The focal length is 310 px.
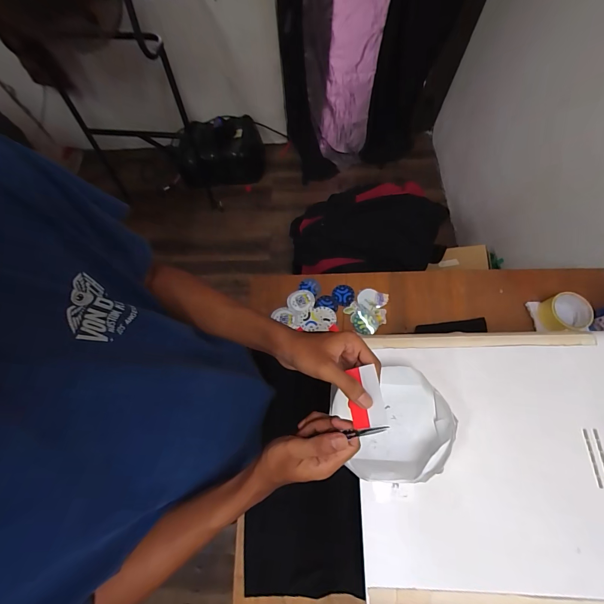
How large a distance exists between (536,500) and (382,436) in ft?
0.765

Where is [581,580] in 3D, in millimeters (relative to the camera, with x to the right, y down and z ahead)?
(384, 384, 428)

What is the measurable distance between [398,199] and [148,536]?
1009 millimetres

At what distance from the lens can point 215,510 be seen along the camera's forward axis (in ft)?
1.213

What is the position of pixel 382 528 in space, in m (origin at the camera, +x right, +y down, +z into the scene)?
(0.121, 0.338, 0.465)

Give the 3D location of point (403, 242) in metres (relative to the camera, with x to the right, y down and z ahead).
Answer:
(0.308, -0.181, 0.942)

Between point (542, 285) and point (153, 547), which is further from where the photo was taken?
point (542, 285)

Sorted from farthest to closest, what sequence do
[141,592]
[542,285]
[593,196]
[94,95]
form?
[94,95] → [593,196] → [542,285] → [141,592]

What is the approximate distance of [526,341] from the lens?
21.74 inches

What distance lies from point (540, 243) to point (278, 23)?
171.2 cm

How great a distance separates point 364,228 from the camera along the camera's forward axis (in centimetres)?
96.0

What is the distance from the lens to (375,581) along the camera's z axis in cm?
44.6

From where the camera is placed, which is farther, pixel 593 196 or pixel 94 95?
pixel 94 95

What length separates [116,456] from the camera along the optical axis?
0.291 meters

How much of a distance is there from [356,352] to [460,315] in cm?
47.3

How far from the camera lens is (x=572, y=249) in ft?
5.210

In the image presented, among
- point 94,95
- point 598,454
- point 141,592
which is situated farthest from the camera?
point 94,95

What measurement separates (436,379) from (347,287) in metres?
0.323

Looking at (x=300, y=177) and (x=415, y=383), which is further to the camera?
(x=300, y=177)

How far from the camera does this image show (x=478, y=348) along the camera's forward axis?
55.1cm

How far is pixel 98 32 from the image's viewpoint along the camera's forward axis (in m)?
1.225

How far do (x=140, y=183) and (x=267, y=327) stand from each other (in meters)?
2.028

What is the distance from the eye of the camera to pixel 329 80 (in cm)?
161.2
